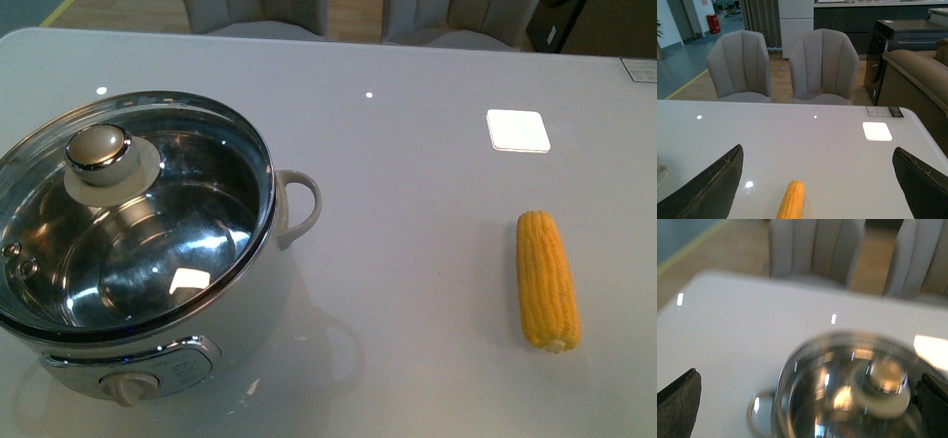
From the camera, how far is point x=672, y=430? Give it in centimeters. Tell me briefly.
Its depth is about 7.8 cm.
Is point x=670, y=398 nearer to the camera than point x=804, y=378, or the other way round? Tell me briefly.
Point x=670, y=398 is nearer the lens.
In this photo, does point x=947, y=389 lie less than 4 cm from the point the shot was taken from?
No.
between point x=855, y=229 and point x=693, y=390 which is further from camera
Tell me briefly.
That would be point x=855, y=229.
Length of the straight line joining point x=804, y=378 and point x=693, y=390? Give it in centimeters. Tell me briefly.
25.8 cm or so.
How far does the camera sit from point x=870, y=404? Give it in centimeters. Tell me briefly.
Somewhere near 28.3 cm.
